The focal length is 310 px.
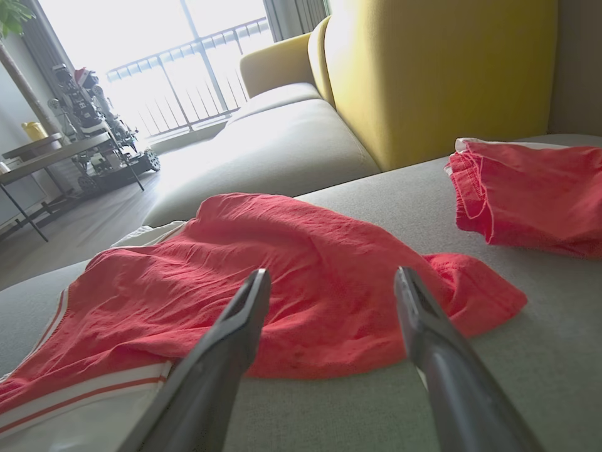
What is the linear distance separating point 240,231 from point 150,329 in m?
0.122

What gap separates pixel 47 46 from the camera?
281.0 cm

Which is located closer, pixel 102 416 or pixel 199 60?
pixel 102 416

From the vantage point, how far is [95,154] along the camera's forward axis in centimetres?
258.8

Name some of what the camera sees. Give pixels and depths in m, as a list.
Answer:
- yellow backrest [439, 68]: 0.473 m

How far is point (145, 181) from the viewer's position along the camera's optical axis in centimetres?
250.8

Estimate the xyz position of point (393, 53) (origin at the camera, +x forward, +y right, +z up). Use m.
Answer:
(0.484, 0.147, 0.274)

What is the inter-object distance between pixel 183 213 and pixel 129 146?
2430mm

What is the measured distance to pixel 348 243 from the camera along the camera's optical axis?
0.232m

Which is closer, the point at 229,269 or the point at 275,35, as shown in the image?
the point at 229,269

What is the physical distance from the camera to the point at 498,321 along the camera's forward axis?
7.22 inches

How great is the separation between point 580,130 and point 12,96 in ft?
12.058

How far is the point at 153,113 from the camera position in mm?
3325

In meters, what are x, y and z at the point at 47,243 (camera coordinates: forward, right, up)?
(1.916, -1.492, -0.106)

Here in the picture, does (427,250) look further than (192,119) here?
No

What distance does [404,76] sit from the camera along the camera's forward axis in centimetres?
49.2

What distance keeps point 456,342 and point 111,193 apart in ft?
9.373

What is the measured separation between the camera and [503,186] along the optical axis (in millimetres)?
228
